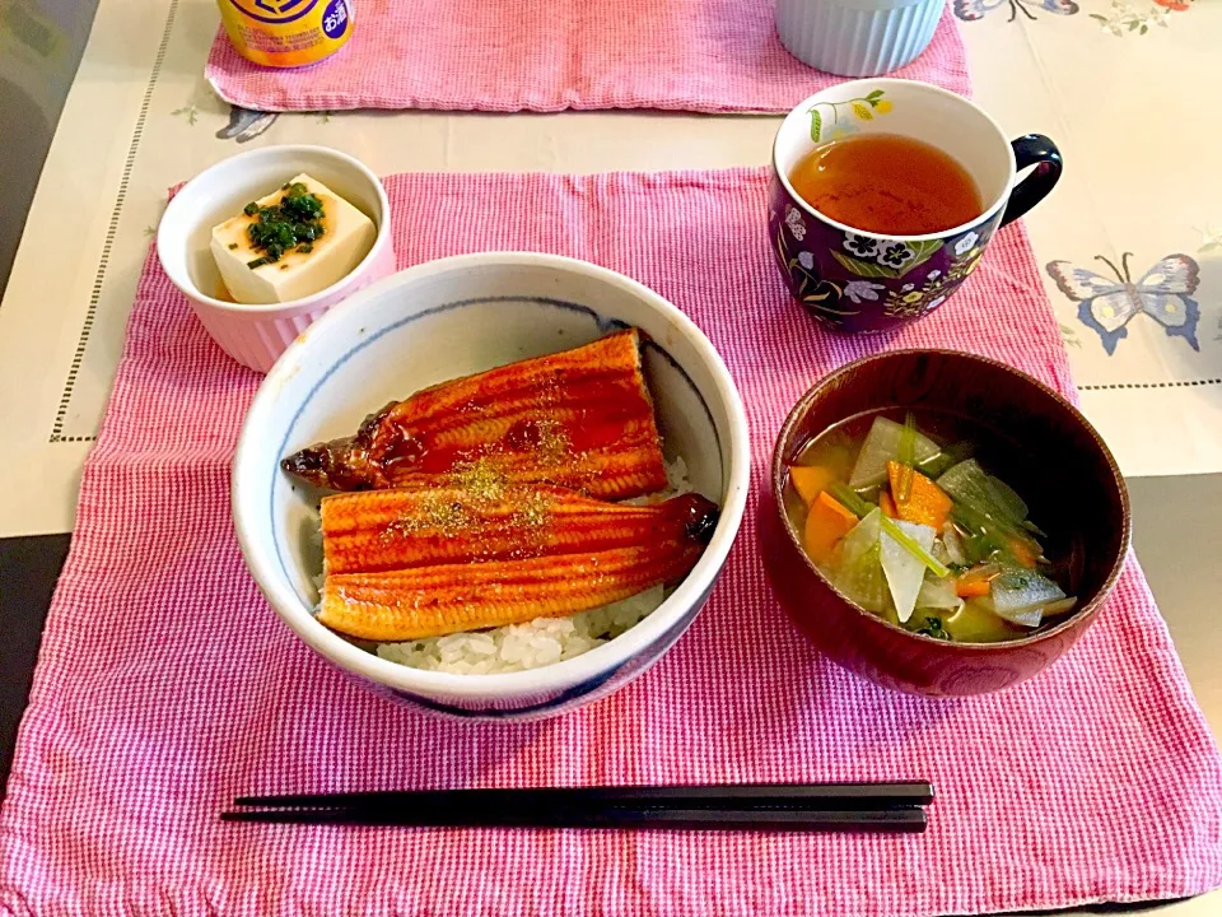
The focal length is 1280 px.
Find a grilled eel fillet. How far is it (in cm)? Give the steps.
Position in the image: (494, 558)
Edges: (326, 577), (708, 539)
Size in pixels = √((708 − 326)² + (577 − 539)²) = 384 px
True size ≈ 12.1 cm
Distance = focal length × true size ÷ size in pixels = 1280 × 12.1 ÷ 384 = 40.3 cm
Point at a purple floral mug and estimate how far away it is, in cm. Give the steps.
Position in the image: (895, 263)
Edges: (786, 283), (1038, 135)
Size in pixels = √((1038 − 786)² + (283 − 135)²) = 292 px
True size ≈ 11.0 cm
Distance = focal length × true size ÷ size in pixels = 1280 × 11.0 ÷ 292 = 48.2 cm
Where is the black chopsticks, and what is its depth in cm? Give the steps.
Position in the image: (609, 806)
Edges: (222, 817), (929, 801)
Size in pixels = √((929 − 222)² + (817 − 801)²) = 707 px
True size ≈ 22.2 cm
Distance = focal length × true size ÷ size in pixels = 1280 × 22.2 ÷ 707 = 40.2 cm
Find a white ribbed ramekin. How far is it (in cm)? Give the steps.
Position in the image: (228, 201)
Edges: (192, 301), (363, 166)
Size in pixels = √((363 − 192)² + (301 − 166)²) = 218 px
True size ≈ 8.6 cm
Distance = focal length × true size ÷ size in pixels = 1280 × 8.6 ÷ 218 = 50.5 cm
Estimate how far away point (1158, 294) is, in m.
0.542
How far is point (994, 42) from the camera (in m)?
0.645
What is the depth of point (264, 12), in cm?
58.7
